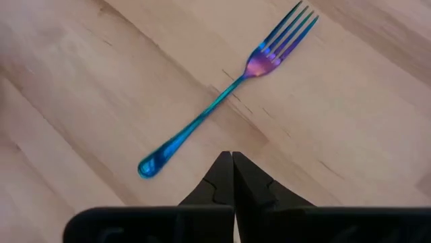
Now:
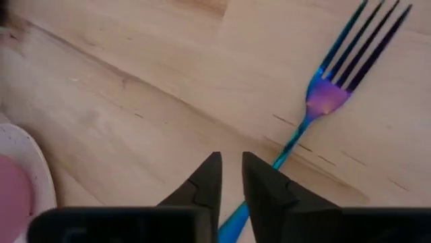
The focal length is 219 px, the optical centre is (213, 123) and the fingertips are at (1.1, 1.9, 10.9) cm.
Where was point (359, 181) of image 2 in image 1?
[265, 128]
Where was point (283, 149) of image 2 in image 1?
[221, 96]
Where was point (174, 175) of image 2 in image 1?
[127, 101]
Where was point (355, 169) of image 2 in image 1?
[265, 119]
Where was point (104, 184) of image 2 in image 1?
[51, 99]
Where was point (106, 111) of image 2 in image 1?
[74, 31]
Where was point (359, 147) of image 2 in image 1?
[272, 104]
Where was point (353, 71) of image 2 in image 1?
[281, 50]
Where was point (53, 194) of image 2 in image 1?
out of view
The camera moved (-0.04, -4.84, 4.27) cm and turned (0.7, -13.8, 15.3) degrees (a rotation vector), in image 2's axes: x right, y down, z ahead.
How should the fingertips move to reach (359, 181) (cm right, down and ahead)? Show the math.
In image 1: (265, 128)
Lens distortion: small
Corrected for the turn = (265, 128) rotated by (-0.7, 13.8, -15.3) degrees = (324, 109)
Shift in y = 109 - 181 = -72 px
Pixels from centre = 109 - 123 = -14 px
Depth = (focal length * move down - pixels from centre * move ahead) / shift = (219 * (-4.84) - (-14) * 4.27) / (-72) = (-1059.96 - (-59.78)) / (-72) = -1000.18 / (-72) = 13.9 cm
Right of the camera = (x - centre x) * depth / focal length = (359 - 213) * 13.9 / 219 = 9.3 cm
Down from the camera = (y - centre y) * depth / focal length = (181 - 123) * 13.9 / 219 = 3.7 cm
Offset = (right, down, depth) - fingertips = (9.3, 3.7, 13.9) - (1.1, 1.9, 10.9) = (8.2, 1.8, 3.0) cm
Between the fingers? no
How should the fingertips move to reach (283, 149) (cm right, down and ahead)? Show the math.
In image 1: (221, 96)
Lens distortion: small
Corrected for the turn = (221, 96) rotated by (-0.7, 13.8, -15.3) degrees = (267, 89)
Shift in y = 89 - 149 = -60 px
Pixels from centre = 89 - 123 = -34 px
Depth = (focal length * move down - pixels from centre * move ahead) / shift = (219 * (-4.84) - (-34) * 4.27) / (-60) = (-1059.96 - (-145.18)) / (-60) = -914.78 / (-60) = 15.2 cm
Right of the camera = (x - centre x) * depth / focal length = (283 - 213) * 15.2 / 219 = 4.9 cm
Down from the camera = (y - centre y) * depth / focal length = (149 - 123) * 15.2 / 219 = 1.8 cm
Offset = (right, down, depth) - fingertips = (4.9, 1.8, 15.2) - (1.1, 1.9, 10.9) = (3.8, -0.1, 4.3) cm
Between the fingers? no
